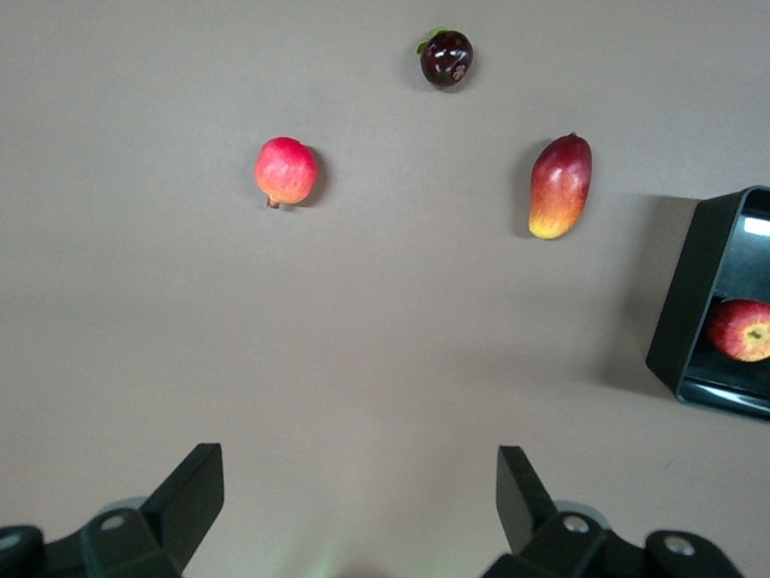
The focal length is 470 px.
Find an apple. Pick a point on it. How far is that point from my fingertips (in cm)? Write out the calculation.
Where the fingertips would meet: pixel (359, 470), depth ≈ 16.4 cm
Apple: pixel (742, 331), depth ≈ 52.5 cm
Forward = object depth − fingertip depth = 52.5 − 16.4 = 36.1 cm
Right of the fingertips ≈ 41.3 cm
Down from the fingertips ≈ -2.0 cm
Total distance = √(forward² + right² + down²) = √(36.1² + 41.3² + (-2.0)²) = 54.9 cm
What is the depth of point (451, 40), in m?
0.525
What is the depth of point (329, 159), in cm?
61.0
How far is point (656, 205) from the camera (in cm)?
57.5
